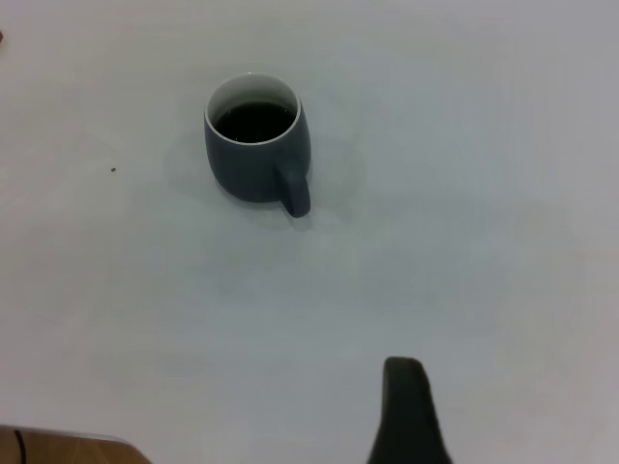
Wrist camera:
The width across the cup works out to 90 mm.
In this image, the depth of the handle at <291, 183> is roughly 488 mm.
